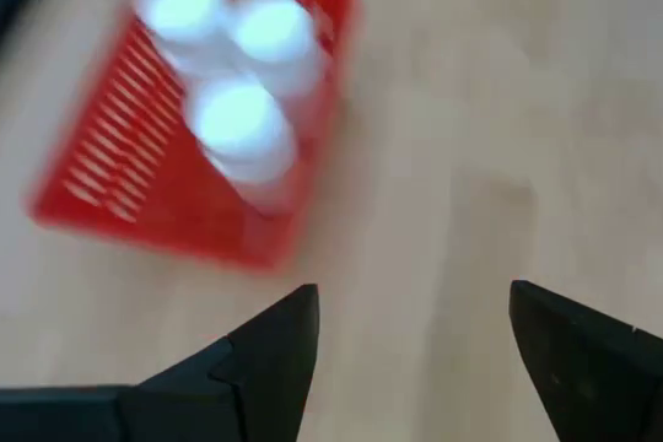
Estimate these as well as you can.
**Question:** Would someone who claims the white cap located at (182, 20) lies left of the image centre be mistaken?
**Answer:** No.

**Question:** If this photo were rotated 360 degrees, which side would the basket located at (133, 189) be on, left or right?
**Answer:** Left.

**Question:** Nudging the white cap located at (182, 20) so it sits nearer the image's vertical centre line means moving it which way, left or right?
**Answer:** Right.

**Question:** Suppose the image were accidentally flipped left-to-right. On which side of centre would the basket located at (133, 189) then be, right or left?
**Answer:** Right.

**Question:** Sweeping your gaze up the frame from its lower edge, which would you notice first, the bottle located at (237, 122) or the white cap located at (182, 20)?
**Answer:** The bottle.

